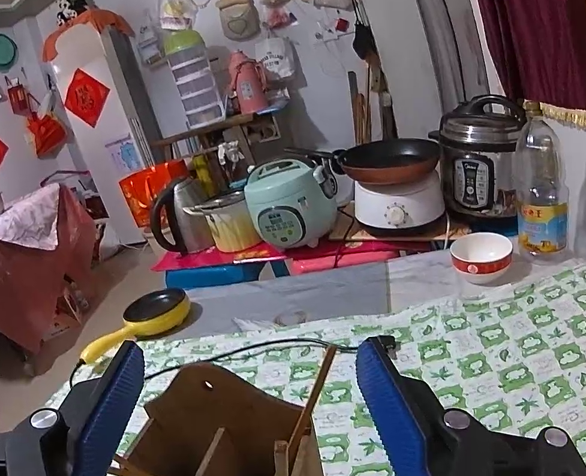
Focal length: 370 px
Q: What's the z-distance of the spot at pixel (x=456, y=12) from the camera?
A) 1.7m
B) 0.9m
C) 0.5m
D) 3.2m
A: A)
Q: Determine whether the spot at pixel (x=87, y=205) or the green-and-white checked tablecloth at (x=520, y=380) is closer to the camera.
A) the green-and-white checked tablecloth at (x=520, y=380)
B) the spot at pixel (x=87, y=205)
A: A)
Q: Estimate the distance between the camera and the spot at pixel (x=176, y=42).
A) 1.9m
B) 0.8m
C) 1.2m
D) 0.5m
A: A)
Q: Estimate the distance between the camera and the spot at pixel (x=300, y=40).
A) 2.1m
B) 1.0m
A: A)
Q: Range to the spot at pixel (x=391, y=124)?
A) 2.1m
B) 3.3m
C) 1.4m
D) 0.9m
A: A)
